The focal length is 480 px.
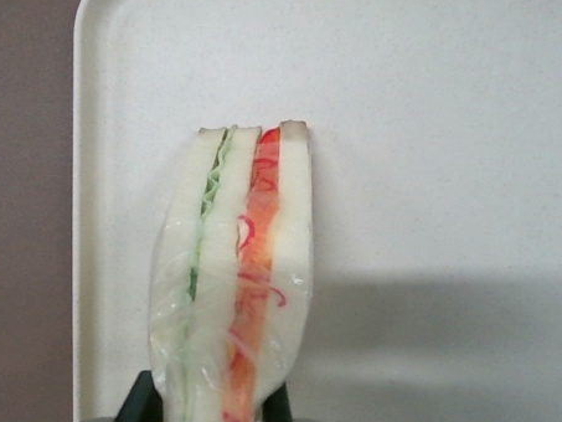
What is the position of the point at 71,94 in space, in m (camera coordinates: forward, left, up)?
(0.217, 0.096, 0.053)

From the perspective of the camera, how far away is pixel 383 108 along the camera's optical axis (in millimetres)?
208

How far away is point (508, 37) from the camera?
0.675 feet

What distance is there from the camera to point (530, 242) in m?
0.207

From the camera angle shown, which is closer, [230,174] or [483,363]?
[230,174]

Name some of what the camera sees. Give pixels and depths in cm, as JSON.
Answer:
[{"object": "sandwich", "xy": [236, 274], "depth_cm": 13.9}, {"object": "tray", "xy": [444, 124], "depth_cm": 20.8}]

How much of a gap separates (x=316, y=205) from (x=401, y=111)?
0.172 feet

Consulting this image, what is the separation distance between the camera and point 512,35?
206 millimetres

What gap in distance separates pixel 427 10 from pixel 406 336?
0.137m

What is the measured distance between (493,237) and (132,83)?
0.169 metres

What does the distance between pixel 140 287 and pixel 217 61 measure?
10.6cm

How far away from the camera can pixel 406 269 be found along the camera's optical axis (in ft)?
0.687

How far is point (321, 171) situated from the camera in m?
0.210

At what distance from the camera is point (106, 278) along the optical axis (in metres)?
0.215

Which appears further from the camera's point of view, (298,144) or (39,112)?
(39,112)

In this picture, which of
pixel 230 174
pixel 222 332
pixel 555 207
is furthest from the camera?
pixel 555 207

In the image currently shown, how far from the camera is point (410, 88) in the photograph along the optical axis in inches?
8.18

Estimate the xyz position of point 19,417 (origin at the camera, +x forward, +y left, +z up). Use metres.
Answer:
(0.221, 0.129, -0.101)
